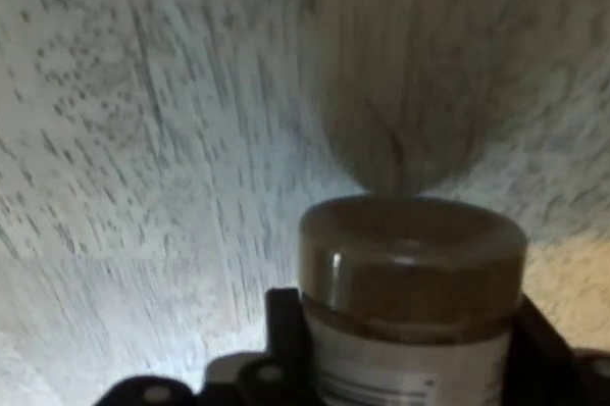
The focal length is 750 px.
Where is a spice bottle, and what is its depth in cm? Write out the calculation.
Pixel: (409, 269)
Edge pixels: (311, 331), (504, 358)
Size in the image = sqrt((504 - 311)^2 + (358 - 331)^2) = 195 px
Physical size ≈ 3.6 cm
Distance = focal length * physical size / size in the image = 750 * 3.6 / 195 = 13.8 cm
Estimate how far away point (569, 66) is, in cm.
13.4
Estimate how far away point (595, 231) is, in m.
0.183
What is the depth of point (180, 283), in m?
0.212
